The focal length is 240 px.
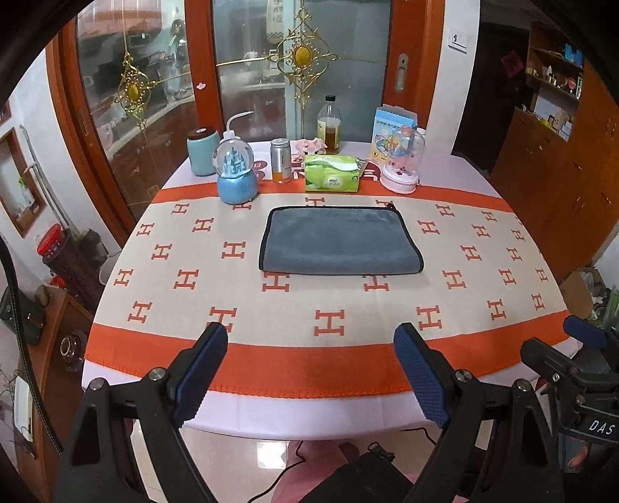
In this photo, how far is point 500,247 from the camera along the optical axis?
479mm

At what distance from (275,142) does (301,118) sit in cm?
36.3

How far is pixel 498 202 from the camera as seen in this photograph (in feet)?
2.011

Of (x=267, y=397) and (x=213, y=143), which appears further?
(x=213, y=143)

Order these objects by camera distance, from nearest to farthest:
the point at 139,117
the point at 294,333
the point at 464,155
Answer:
the point at 294,333 → the point at 139,117 → the point at 464,155

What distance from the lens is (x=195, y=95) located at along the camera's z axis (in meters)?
0.642

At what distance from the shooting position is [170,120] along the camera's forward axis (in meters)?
0.749

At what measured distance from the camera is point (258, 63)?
60.6cm

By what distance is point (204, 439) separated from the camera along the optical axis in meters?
0.758

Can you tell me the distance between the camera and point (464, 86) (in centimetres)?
58.9

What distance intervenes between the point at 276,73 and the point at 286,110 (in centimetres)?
16.1

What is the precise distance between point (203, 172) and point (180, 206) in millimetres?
154

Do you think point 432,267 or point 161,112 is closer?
point 432,267

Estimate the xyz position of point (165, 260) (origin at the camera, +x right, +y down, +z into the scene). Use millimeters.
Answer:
(-302, -4, 443)

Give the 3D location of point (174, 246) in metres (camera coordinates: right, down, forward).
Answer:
(-0.294, -0.034, 0.467)

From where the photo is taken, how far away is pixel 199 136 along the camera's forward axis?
1.854 feet

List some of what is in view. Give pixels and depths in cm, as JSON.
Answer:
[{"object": "folded grey towel", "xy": [341, 242], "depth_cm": 45.9}, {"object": "counter", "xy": [348, 321], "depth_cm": 36.7}]

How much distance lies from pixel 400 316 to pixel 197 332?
1.104 ft
